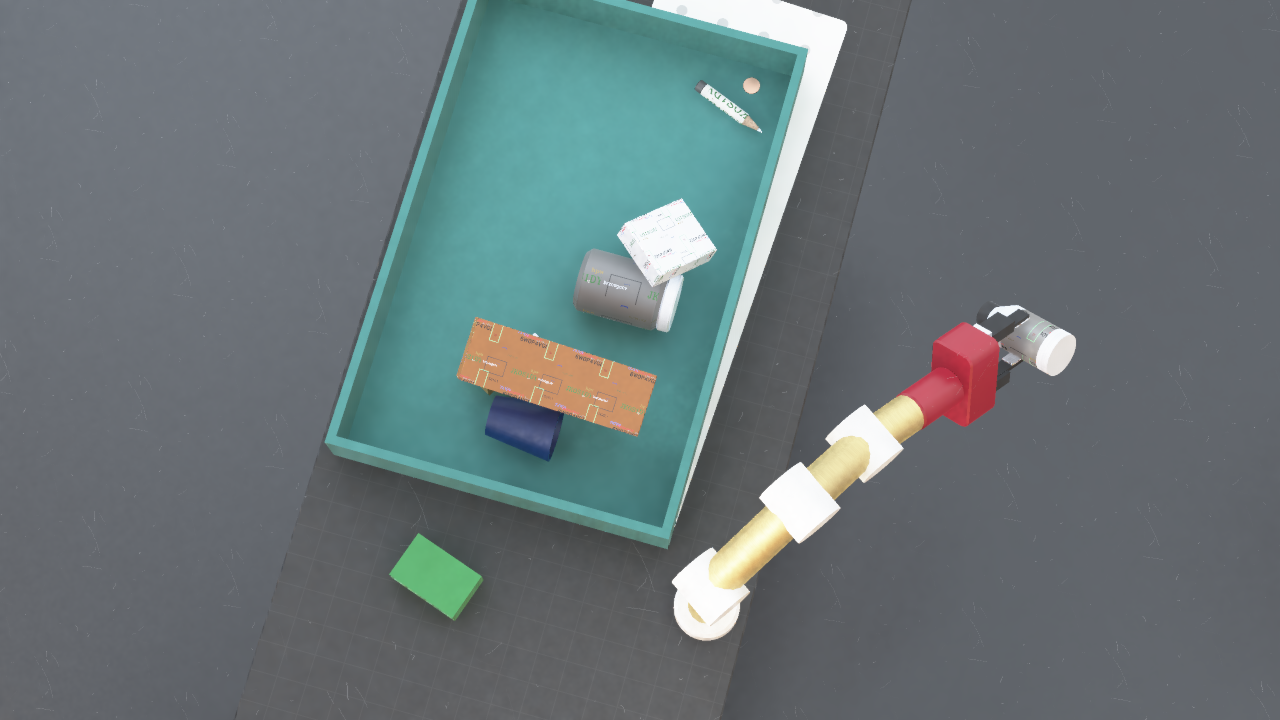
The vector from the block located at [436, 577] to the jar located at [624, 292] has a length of 0.39 m.
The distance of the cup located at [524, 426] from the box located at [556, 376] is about 0.10 m.
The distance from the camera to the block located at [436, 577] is 2.46 m.
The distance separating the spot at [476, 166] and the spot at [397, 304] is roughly 0.19 m.
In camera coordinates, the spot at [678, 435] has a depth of 2.53 m.
